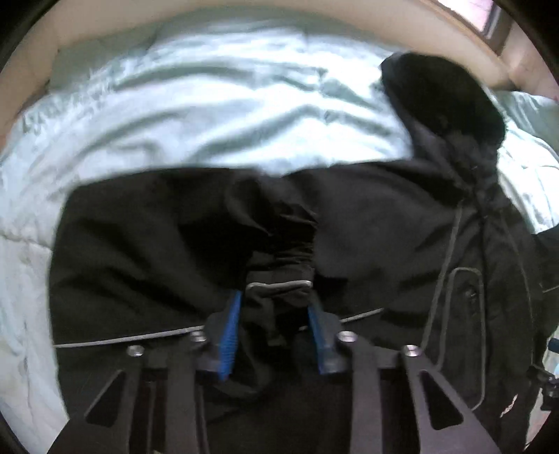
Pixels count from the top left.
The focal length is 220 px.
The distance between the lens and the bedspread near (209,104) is 18.7 cm.
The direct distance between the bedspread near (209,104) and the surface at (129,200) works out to 13.1 cm.
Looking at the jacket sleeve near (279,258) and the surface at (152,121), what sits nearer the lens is the jacket sleeve near (279,258).
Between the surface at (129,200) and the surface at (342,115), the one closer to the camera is the surface at (129,200).
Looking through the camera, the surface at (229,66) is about 20.7 cm away.
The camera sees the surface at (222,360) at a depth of 7.0 cm.
